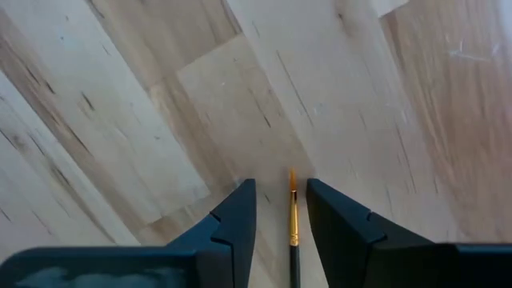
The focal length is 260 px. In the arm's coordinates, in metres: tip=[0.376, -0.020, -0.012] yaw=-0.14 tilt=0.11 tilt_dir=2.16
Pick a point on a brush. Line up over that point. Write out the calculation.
Brush: pixel (294, 224)
Spot straight below the gripper: (286, 186)
Error right in the image ≈ 0.004 m
Error up in the image ≈ -0.018 m
Image right, in the arm's axes = (cos(yaw), sin(yaw)) = (cos(-0.14), sin(-0.14)) = (0.990, -0.140)
Image up, in the arm's axes = (-sin(yaw), cos(yaw)) = (0.140, 0.990)
Move = error right × image right + error up × image up = 0.004 × (0.990, -0.140) + (-0.018) × (0.140, 0.990) = (0.001, -0.018) m
Goal = tip + move = (0.376, -0.020) + (0.001, -0.018) = (0.377, -0.038) m
Distance to move = √(0.001² + (-0.018)²) = 0.018 m
Lined up before the move (within 0.02 m)? 0.018 < 0.02, so yes
